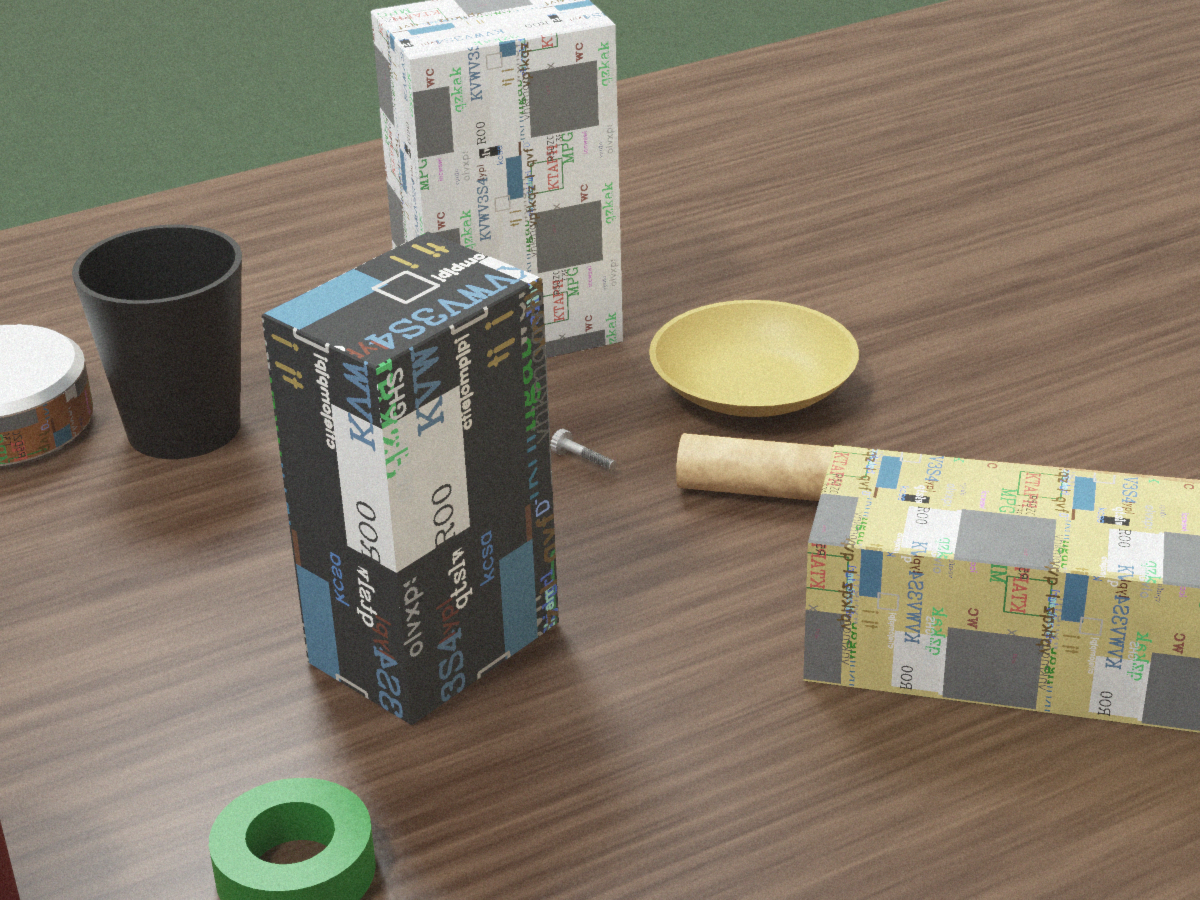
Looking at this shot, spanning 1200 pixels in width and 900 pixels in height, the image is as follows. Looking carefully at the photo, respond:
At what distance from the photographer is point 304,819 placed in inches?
29.99

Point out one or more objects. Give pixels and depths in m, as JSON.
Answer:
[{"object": "cup", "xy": [168, 339], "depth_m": 0.941}]

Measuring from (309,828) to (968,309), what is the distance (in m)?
0.488

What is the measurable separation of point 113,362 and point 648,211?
0.357 meters

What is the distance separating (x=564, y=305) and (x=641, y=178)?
20.9 centimetres

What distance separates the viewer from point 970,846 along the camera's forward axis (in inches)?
29.74

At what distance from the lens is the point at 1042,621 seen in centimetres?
79.2

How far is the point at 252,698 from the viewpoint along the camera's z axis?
837mm

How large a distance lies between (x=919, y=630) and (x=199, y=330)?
358 millimetres

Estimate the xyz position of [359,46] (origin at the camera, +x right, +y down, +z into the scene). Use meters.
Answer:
(-0.438, -0.735, 3.784)

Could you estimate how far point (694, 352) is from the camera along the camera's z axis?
104.1cm

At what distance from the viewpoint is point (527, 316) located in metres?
0.783

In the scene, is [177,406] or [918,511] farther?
[177,406]

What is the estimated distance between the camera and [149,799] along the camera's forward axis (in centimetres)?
78.8

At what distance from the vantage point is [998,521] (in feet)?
2.641

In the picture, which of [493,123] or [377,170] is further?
[377,170]

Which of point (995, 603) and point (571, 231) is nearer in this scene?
point (995, 603)

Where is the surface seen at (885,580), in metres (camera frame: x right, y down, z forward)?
(0.110, 0.050, 0.799)
